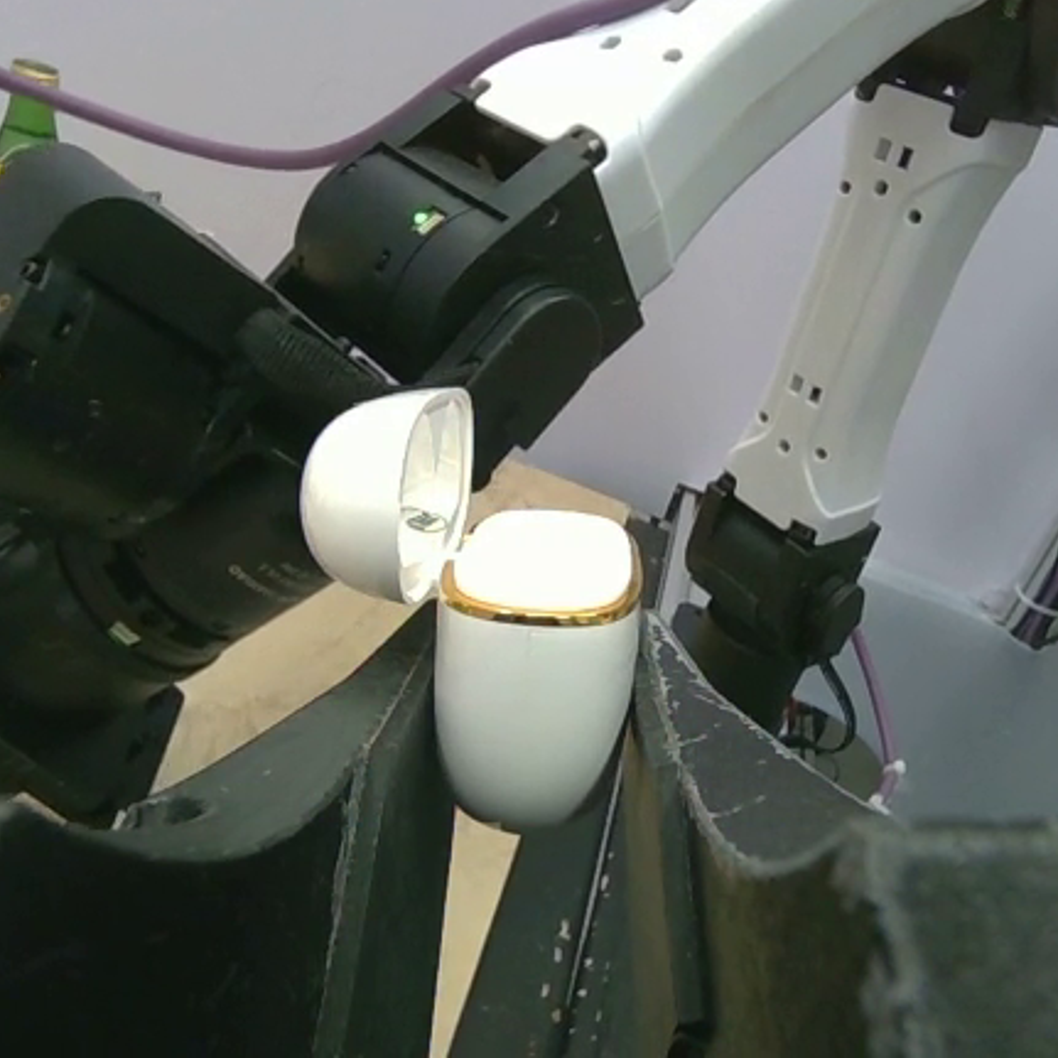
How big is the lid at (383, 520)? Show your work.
True size ≈ 2.6 cm
Endpoints: (378, 595), (392, 397)
Size in pixels = √((392 − 378)² + (595 − 397)²) = 198 px
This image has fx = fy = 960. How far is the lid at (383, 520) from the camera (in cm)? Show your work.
Depth = focal length × true size ÷ size in pixels = 960 × 2.6 ÷ 198 = 12.6 cm
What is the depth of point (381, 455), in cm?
11.9
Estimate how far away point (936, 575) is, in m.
0.794
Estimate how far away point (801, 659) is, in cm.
48.2
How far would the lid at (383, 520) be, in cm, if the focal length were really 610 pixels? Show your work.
Depth = focal length × true size ÷ size in pixels = 610 × 2.6 ÷ 198 = 8.0 cm
